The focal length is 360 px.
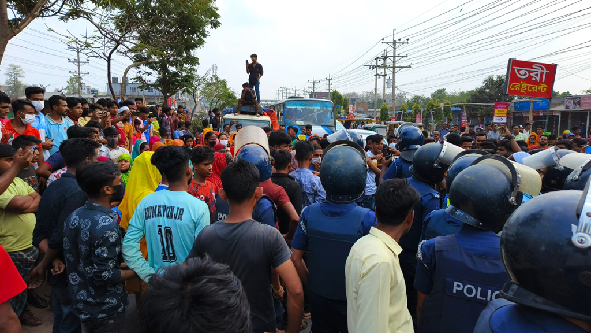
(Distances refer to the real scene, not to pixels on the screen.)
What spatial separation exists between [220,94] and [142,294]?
3625 centimetres

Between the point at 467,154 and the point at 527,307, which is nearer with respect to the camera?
the point at 527,307

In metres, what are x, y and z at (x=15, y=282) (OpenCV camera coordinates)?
(-1.53, 0.63, 1.95)

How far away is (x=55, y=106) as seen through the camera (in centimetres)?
532

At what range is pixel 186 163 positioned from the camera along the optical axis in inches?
110

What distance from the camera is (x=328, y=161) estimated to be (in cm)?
271

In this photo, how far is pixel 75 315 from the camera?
109 inches

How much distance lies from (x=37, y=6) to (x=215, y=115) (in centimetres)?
890

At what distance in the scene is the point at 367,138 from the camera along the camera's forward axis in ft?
22.2

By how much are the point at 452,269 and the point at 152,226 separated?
1983 millimetres

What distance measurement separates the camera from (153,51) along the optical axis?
12234 mm

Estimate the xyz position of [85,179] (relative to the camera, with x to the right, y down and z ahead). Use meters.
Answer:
(-1.49, 0.09, 2.54)

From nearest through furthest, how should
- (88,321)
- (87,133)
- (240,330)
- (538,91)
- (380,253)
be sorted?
(240,330), (380,253), (88,321), (87,133), (538,91)

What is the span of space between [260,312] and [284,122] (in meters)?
14.4

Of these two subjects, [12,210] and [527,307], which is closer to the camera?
[527,307]

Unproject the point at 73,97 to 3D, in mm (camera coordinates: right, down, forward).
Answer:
(-3922, -1216, 6316)

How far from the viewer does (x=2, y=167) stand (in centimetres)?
304

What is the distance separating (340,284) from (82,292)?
1793mm

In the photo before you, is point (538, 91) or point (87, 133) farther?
point (538, 91)

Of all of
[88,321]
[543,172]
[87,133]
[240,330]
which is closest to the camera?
[240,330]

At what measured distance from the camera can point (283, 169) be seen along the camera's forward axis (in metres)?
3.94

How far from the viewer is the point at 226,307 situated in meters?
0.99

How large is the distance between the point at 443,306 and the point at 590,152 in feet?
25.0
